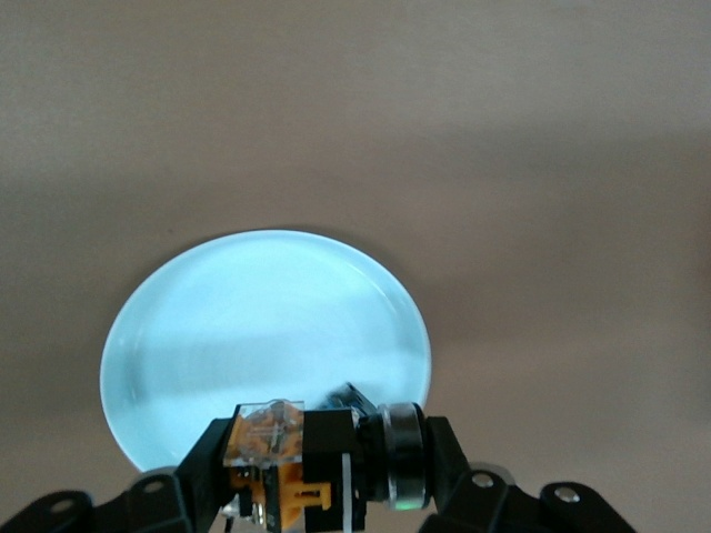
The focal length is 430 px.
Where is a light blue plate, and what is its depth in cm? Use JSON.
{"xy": [264, 315], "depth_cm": 25.3}
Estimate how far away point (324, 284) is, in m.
0.254
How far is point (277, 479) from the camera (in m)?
0.127
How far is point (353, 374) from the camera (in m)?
0.277
